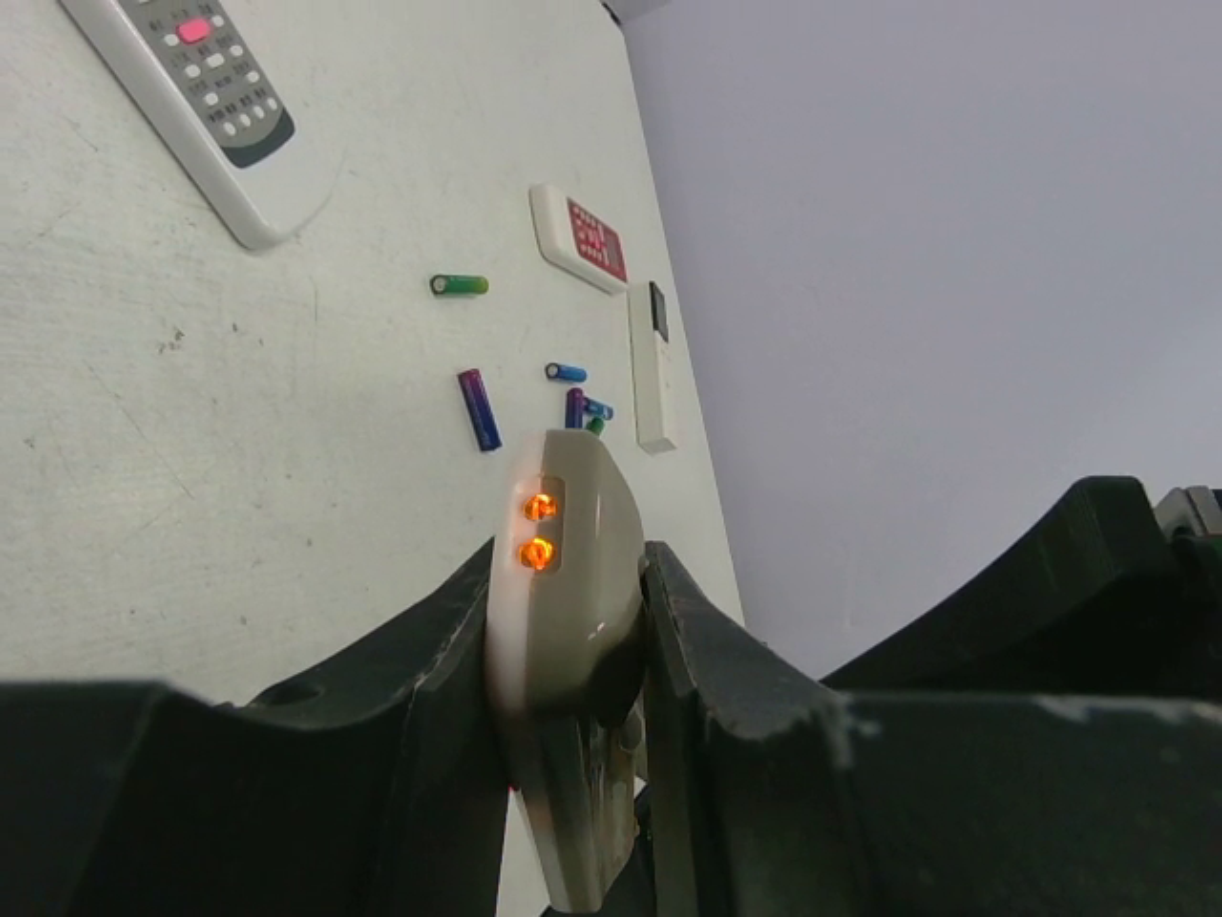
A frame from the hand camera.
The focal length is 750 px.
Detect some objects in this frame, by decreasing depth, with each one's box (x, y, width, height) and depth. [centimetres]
- purple battery: [565, 388, 21, 42]; 49.7 cm
- blue battery: [544, 363, 44, 19]; 49.0 cm
- purple battery: [458, 369, 44, 84]; 38.3 cm
- green battery: [430, 275, 59, 21]; 37.7 cm

